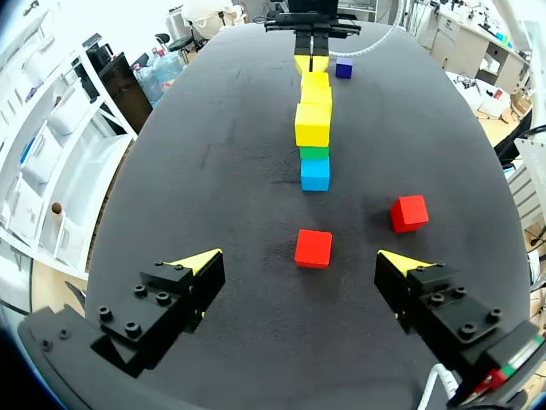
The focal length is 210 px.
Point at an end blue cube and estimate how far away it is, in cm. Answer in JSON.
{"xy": [314, 169], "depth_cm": 22.2}
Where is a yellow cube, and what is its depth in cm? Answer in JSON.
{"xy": [312, 124], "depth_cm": 17.8}
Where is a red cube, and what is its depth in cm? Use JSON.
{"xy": [314, 244], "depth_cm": 18.1}
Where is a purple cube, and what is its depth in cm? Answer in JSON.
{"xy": [343, 64], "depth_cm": 34.3}
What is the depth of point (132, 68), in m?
1.247
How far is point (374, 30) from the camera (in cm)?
53.5
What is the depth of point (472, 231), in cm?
19.8
